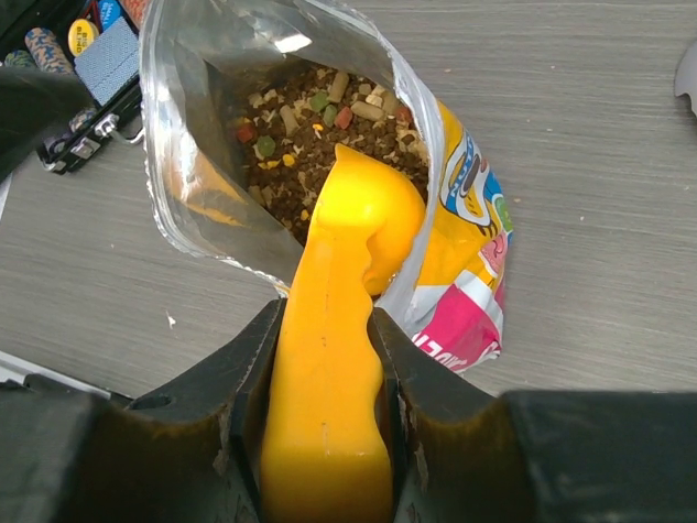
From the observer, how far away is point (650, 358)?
41.1 centimetres

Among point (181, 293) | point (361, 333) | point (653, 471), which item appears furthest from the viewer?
point (181, 293)

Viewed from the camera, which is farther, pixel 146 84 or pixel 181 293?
pixel 181 293

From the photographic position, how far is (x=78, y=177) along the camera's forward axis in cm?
61.9

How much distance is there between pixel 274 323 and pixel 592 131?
0.431 meters

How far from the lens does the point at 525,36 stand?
0.478 metres

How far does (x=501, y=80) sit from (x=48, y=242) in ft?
1.936

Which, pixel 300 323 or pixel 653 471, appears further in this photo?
pixel 300 323

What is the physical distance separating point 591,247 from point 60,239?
0.628m

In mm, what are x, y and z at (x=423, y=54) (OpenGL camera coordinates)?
(79, 220, -507)

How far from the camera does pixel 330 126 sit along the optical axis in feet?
1.221

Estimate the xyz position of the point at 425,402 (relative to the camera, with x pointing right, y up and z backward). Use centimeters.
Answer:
(1.2, -2.3, -7.7)

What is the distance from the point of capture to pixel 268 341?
10.8 cm

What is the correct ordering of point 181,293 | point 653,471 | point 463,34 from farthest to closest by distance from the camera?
point 181,293 → point 463,34 → point 653,471

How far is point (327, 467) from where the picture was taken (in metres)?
0.086

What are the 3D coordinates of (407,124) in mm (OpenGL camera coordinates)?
(44, 102, -357)

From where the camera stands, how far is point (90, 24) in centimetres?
61.8

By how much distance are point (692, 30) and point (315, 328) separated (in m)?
0.504

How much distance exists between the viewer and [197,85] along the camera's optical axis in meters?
0.275

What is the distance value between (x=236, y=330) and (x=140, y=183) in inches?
9.13

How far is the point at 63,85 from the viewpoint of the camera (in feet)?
0.553

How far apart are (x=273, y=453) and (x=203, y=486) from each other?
0.079ft

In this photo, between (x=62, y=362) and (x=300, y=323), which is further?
(x=62, y=362)
